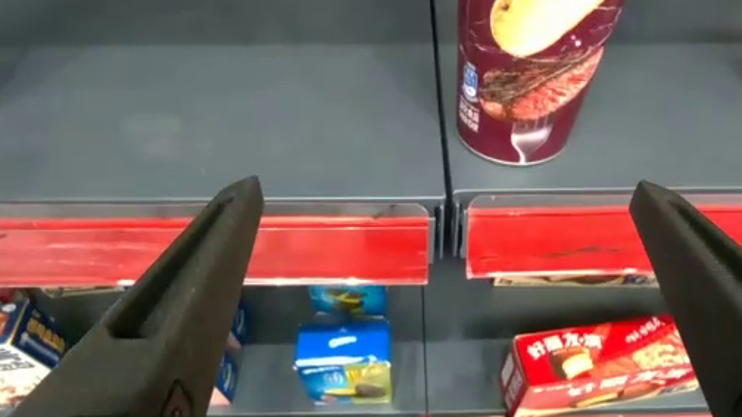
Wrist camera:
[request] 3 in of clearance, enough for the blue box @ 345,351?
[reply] no
